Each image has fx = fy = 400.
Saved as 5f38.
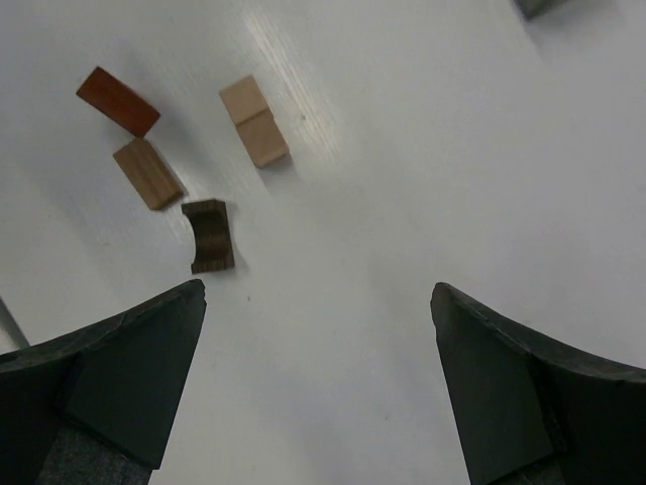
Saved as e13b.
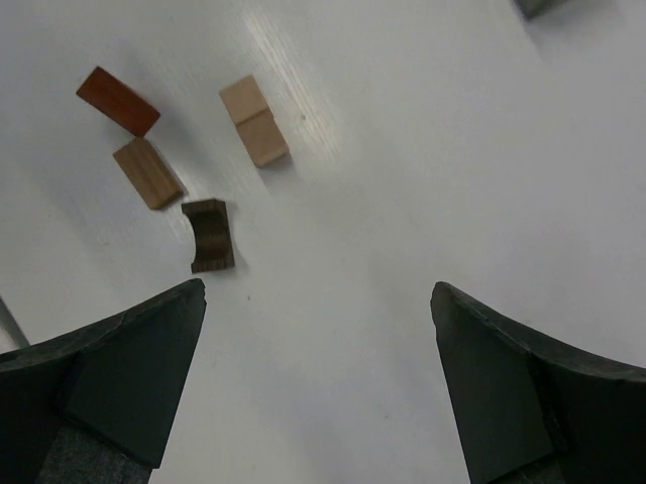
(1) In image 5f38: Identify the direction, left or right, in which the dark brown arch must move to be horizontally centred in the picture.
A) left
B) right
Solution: B) right
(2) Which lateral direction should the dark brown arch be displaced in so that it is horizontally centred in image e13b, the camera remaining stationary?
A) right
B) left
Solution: A) right
